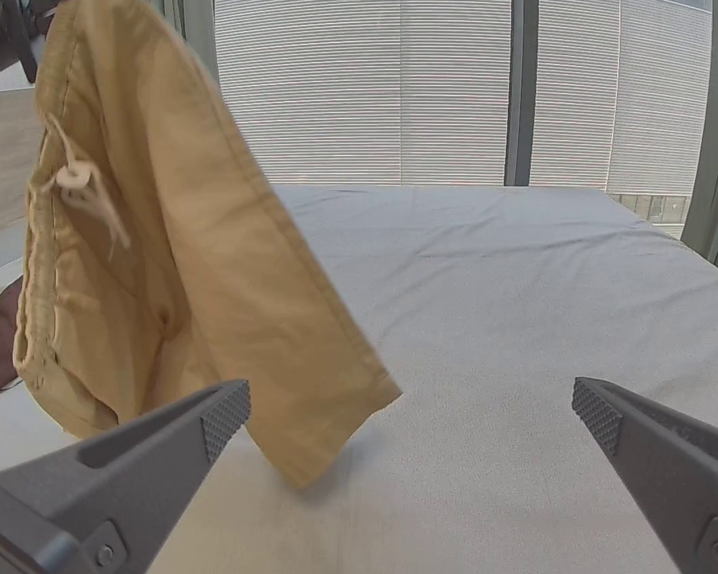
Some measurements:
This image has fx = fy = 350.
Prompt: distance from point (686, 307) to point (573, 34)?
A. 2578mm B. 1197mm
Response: B

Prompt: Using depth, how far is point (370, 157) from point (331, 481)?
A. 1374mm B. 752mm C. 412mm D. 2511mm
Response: A

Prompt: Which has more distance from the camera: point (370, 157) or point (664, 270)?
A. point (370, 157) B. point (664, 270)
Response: A

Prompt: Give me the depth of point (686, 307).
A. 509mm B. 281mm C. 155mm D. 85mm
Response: A

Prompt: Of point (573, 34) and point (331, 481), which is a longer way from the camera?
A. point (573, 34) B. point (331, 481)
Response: A

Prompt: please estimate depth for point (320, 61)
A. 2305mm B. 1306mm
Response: B

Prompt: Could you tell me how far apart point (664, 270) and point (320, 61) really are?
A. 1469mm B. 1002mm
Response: A

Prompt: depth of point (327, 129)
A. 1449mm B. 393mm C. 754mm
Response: A

